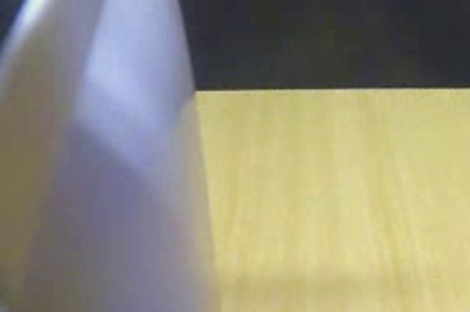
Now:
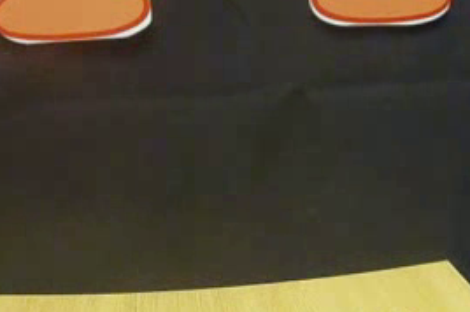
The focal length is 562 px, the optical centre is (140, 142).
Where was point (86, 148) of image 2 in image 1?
out of view
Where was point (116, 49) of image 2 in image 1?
out of view
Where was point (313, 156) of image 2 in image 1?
out of view
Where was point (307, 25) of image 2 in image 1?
out of view
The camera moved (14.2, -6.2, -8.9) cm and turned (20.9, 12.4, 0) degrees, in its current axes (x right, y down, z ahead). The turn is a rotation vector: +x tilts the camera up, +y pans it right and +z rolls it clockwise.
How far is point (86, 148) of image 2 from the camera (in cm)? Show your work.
In image 1: out of view, so can't triangulate
Depth by eye: about 58.4 cm
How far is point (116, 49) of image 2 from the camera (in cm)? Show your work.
In image 1: out of view, so can't triangulate
Depth by eye: about 52.7 cm
